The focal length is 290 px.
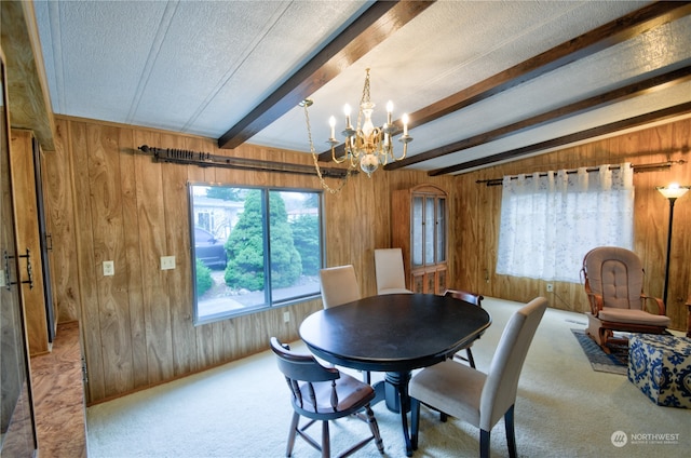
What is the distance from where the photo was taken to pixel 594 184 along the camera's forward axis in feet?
13.1

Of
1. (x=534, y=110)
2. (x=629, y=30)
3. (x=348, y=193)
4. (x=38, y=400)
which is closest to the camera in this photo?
(x=38, y=400)

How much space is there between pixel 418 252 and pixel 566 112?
94.4 inches

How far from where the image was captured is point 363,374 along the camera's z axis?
2.51m

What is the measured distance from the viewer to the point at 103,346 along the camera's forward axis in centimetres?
231

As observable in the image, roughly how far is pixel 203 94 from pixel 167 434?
2328 mm

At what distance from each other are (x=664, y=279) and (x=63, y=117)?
21.1 feet

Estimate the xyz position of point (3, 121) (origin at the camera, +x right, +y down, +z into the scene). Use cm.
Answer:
(-100, -31, 84)

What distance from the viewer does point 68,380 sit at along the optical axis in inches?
59.4

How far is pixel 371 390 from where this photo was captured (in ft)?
5.62

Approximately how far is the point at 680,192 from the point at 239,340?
17.1 feet

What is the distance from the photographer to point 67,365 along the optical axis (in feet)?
5.35

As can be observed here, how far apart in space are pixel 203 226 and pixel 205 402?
4.97 feet

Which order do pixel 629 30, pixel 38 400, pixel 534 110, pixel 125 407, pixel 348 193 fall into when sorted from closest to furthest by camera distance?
pixel 38 400
pixel 629 30
pixel 125 407
pixel 534 110
pixel 348 193

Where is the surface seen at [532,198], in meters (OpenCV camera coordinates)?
(2.96, -0.49, 4.53)

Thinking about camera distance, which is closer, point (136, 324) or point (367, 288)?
point (136, 324)

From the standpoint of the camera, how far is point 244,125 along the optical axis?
2322mm

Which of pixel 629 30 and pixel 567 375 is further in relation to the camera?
pixel 567 375

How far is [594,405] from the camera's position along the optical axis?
218 cm

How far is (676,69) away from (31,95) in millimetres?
4156

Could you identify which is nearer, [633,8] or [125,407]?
[633,8]

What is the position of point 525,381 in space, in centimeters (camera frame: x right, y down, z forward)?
(158, 135, 253)

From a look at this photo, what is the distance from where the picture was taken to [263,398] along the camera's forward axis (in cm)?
235
